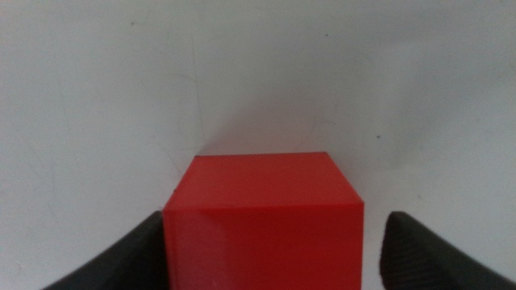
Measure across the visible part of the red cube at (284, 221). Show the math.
Physical span ≈ 4.8 cm
Endpoints: (164, 221), (363, 221)
Span in pixels = 363 - 164 = 199 px
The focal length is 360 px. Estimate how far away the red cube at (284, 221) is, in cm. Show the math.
Depth = focal length * physical span / span in pixels = 360 * 4.8 / 199 = 8.7 cm
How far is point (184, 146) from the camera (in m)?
0.131
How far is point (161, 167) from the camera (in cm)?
13.2
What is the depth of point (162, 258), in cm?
10.5
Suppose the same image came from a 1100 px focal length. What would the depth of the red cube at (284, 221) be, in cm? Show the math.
Depth = focal length * physical span / span in pixels = 1100 * 4.8 / 199 = 26.5 cm
